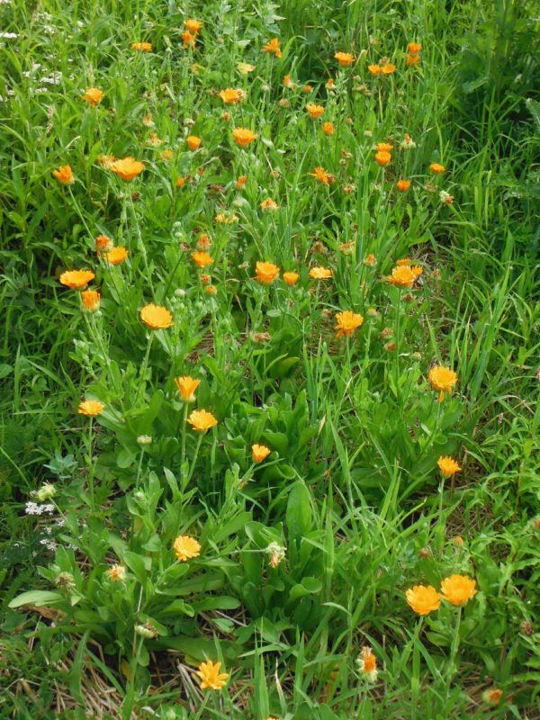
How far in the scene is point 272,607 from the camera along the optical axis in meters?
1.85

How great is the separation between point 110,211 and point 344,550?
1.52m

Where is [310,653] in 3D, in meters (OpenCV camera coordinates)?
(0.09, 0.65, 1.76)

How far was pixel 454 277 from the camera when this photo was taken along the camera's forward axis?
2.81m

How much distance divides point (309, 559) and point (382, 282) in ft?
3.59

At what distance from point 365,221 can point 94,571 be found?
1.57m

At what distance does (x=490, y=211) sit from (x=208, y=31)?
1628 millimetres

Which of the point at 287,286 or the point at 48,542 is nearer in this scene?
the point at 48,542

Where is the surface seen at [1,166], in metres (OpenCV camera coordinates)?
(-0.91, -0.66, 2.71)

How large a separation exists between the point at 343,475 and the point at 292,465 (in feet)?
0.45

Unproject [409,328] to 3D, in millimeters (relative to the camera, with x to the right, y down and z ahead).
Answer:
(437, -100, 2496)

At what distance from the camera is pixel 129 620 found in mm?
1714

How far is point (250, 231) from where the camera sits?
2.65 m

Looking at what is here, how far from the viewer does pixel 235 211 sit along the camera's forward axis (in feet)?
8.54

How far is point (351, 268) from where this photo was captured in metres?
2.57

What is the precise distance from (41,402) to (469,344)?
4.37 feet

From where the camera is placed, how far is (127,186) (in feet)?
7.60

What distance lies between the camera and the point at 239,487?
181 cm

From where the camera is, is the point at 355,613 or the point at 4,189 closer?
the point at 355,613

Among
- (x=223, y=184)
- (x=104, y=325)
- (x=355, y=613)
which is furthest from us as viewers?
(x=223, y=184)

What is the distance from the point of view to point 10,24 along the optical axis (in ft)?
10.2

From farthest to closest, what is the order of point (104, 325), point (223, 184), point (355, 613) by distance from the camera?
point (223, 184), point (104, 325), point (355, 613)

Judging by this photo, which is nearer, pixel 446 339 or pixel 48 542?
pixel 48 542
